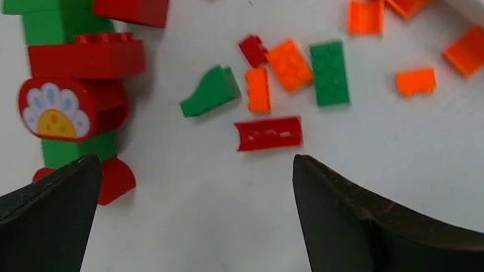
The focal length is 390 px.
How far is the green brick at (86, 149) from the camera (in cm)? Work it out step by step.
Real size ≈ 4.4 cm
Opposite edges: (43, 154), (115, 146)
Size in the image = sqrt((115 - 43)^2 + (154 - 146)^2) = 72 px
Distance = focal length * real size / size in the image = 390 * 4.4 / 72 = 23.8 cm
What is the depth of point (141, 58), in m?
0.228
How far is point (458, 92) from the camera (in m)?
0.175
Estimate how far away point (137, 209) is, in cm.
25.8
